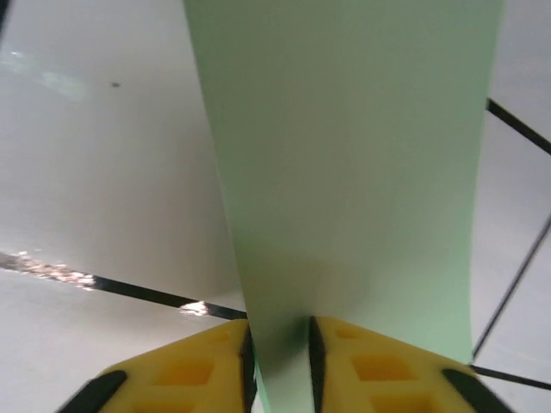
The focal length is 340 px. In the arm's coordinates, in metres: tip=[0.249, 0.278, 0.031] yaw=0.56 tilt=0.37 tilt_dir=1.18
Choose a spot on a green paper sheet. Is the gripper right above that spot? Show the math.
Green paper sheet: pixel (345, 103)
Going straight down, the gripper lands at: (267, 307)
Gap right in the picture ≈ 0.026 m
Gap up in the picture ≈ 0.062 m
Picture right, in the arm's axes = (cos(yaw), sin(yaw)) = (cos(0.56), sin(0.56)) = (0.847, 0.531)
Picture up, in the arm's axes = (-sin(yaw), cos(yaw)) = (-0.531, 0.847)
Move = gap right × picture right + gap up × picture up = 0.026 × (0.847, 0.531) + 0.062 × (-0.531, 0.847) = (-0.011, 0.066) m
Goal = tip + move = (0.249, 0.278) + (-0.011, 0.066) = (0.238, 0.344) m
Length of the move = √((-0.011)² + 0.066²) = 0.067 m
Lined up (within 0.02 m)? 0.067 ≥ 0.02, so no
